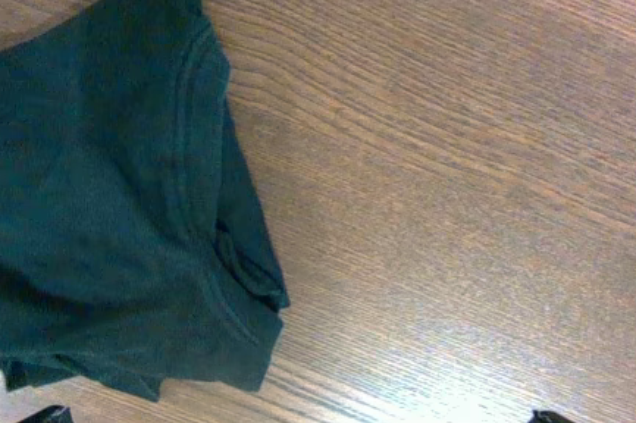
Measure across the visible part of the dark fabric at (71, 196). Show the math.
Real span ≈ 19.5 cm
Endpoints: (32, 41), (120, 388)
Span in pixels = √((120 - 32)² + (388 - 41)²) = 358 px
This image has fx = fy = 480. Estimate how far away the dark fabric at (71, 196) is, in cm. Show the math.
Depth = focal length × real span / span in pixels = 480 × 19.5 / 358 = 26.1 cm
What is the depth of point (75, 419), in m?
0.284
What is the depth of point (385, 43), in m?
0.262
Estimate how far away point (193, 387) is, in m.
0.282
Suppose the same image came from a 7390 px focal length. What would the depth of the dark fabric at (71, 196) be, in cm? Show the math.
Depth = focal length × real span / span in pixels = 7390 × 19.5 / 358 = 402.5 cm
